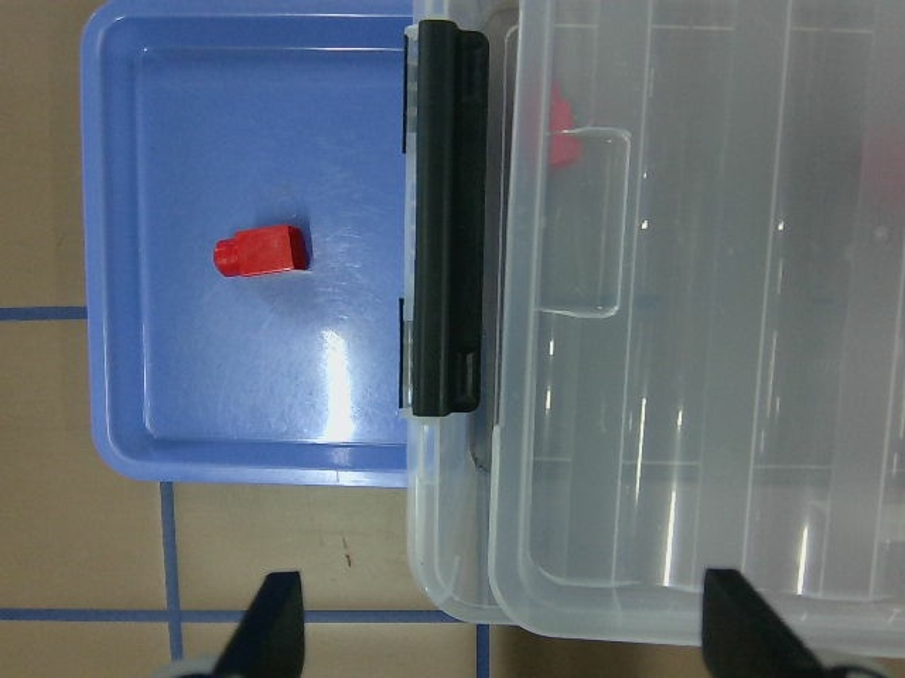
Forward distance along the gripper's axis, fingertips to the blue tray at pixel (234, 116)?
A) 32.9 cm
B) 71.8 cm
A)
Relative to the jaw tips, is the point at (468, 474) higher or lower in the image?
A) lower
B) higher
B)
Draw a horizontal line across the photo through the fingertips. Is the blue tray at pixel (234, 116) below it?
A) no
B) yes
A)
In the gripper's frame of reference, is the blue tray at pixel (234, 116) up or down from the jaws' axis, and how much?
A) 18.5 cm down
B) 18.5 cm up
B)
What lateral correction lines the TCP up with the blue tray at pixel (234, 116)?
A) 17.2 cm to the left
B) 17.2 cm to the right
A)
